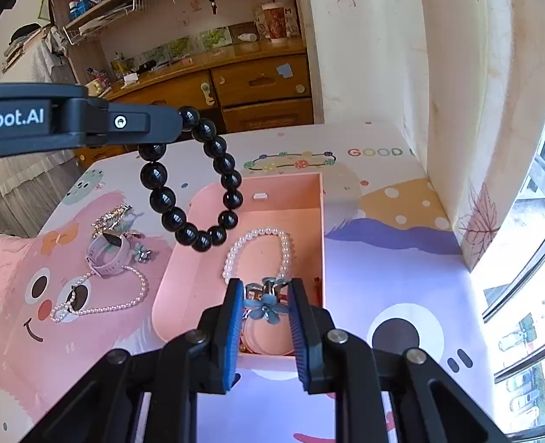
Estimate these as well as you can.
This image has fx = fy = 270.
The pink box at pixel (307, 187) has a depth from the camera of 10.6 inches.
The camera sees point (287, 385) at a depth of 6.6 inches.
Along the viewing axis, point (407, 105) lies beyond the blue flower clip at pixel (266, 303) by 7.4 inches.
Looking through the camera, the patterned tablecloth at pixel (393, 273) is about 8.6 inches away.
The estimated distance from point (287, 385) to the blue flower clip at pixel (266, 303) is 3.8 inches.
